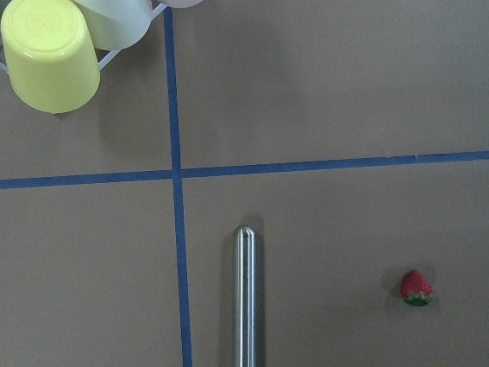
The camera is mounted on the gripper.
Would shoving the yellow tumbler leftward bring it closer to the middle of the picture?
no
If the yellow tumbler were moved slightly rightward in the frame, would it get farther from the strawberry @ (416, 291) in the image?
no
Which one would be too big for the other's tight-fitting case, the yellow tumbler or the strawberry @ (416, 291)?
the yellow tumbler
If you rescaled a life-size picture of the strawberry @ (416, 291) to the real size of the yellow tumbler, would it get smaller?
no
